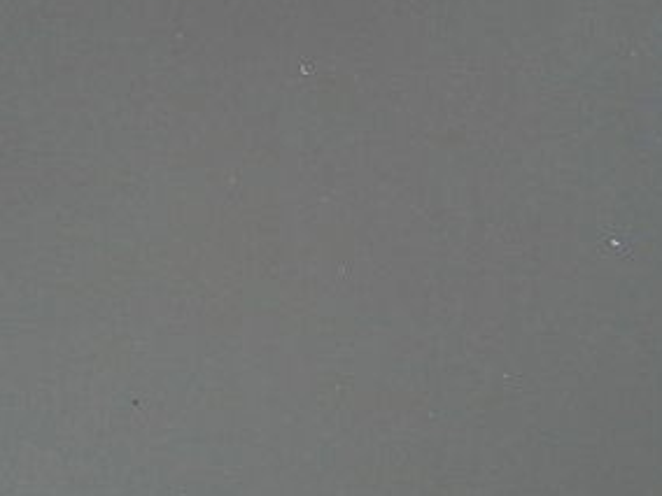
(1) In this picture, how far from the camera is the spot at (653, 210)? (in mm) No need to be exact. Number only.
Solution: 348
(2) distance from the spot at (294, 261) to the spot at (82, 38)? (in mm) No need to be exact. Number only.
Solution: 100
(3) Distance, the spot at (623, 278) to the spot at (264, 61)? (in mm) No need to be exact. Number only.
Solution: 136
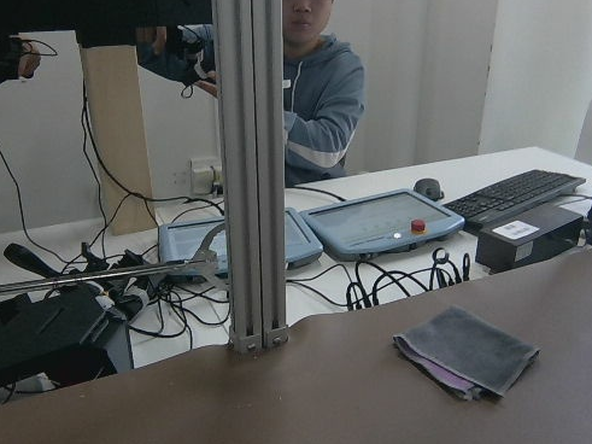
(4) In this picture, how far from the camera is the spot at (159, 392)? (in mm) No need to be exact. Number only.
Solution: 602
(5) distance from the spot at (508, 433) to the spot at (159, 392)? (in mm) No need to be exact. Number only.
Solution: 357
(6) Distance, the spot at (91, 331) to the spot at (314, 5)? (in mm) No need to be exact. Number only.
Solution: 979
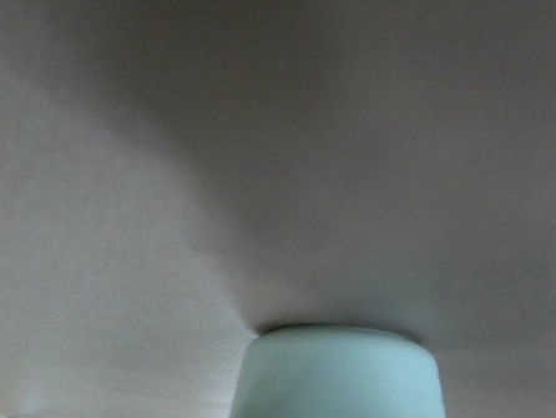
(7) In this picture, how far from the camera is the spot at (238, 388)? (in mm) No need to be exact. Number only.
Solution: 165
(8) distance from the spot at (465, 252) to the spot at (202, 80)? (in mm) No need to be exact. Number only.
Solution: 61
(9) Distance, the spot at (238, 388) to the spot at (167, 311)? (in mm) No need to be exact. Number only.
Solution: 30
